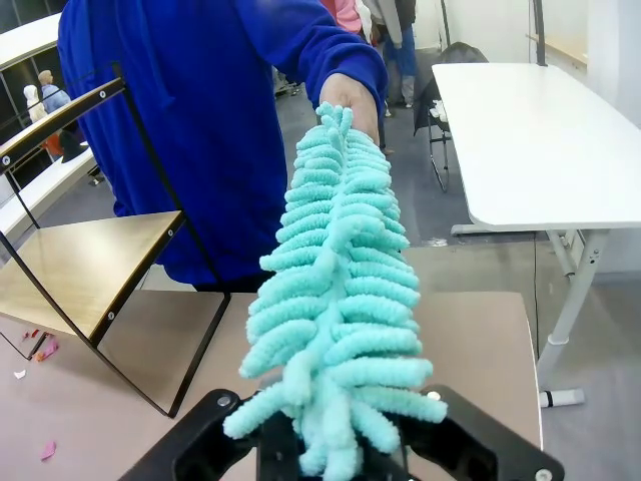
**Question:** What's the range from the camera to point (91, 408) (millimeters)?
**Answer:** 410 millimeters from the camera.

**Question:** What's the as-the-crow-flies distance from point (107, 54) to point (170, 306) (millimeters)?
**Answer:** I'd say 448 millimeters.

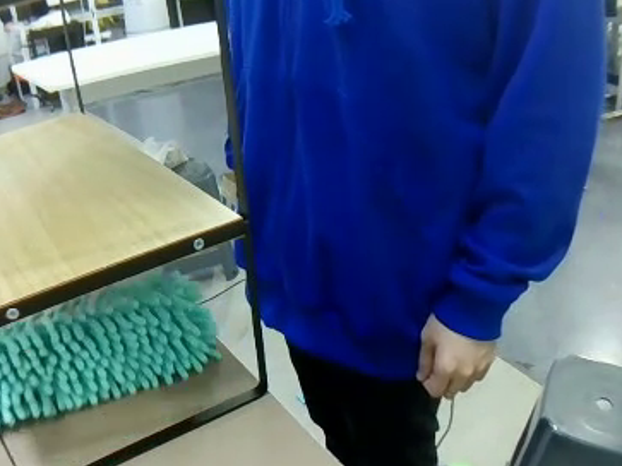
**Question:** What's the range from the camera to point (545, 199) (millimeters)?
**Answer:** 520 millimeters from the camera.

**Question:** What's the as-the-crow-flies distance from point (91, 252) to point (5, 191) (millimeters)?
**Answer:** I'd say 173 millimeters.

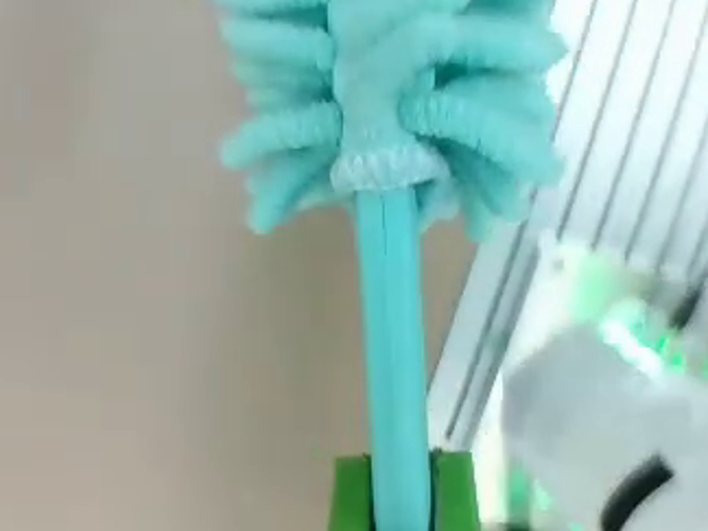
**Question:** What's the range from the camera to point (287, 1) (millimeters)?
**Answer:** 121 millimeters from the camera.

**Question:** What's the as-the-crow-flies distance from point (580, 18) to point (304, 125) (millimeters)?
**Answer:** I'd say 467 millimeters.

